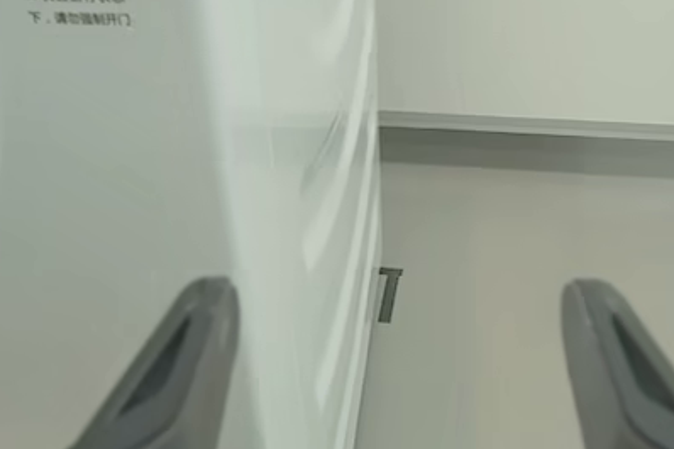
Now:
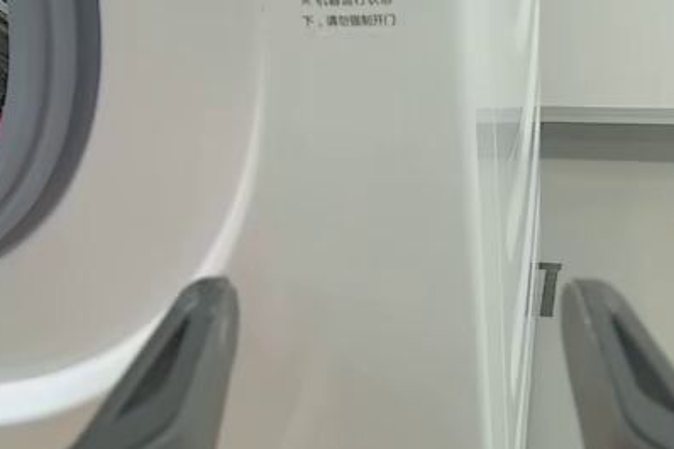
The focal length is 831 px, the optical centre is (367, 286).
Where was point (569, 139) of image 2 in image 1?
[405, 144]
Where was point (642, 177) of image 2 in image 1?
[487, 184]
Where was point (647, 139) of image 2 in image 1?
[495, 147]
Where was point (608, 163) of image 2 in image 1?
[456, 170]
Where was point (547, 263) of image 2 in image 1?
[389, 268]
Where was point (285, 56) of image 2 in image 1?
[16, 54]
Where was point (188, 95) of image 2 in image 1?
out of view
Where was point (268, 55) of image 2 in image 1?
out of view
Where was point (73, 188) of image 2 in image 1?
out of view
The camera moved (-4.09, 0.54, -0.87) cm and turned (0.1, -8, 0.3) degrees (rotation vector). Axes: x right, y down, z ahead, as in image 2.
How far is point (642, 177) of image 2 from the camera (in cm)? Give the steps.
Same point in image 1: (487, 184)
Lens distortion: small
With the camera's turn undone = (487, 184) rotated by (-0.1, 8, -0.3) degrees = (608, 181)
Parallax in x = 608 - 642 = -34 px
Pixels from centre = 608 - 367 = 241 px
Depth = (focal length * move right - pixels from centre * move ahead) / parallax = (831 * (-4.09) - 241 * (-0.87)) / (-34) = (-3398.79 - (-209.67)) / (-34) = -3189.12 / (-34) = 93.8 cm
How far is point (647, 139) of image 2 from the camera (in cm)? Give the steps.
Same point in image 1: (495, 147)
Lens distortion: small
With the camera's turn undone = (495, 147) rotated by (-0.1, 8, -0.3) degrees = (616, 143)
Parallax in x = 616 - 647 = -31 px
Pixels from centre = 616 - 367 = 249 px
Depth = (focal length * move right - pixels from centre * move ahead) / parallax = (831 * (-4.09) - 249 * (-0.87)) / (-31) = (-3398.79 - (-216.63)) / (-31) = -3182.16 / (-31) = 102.7 cm
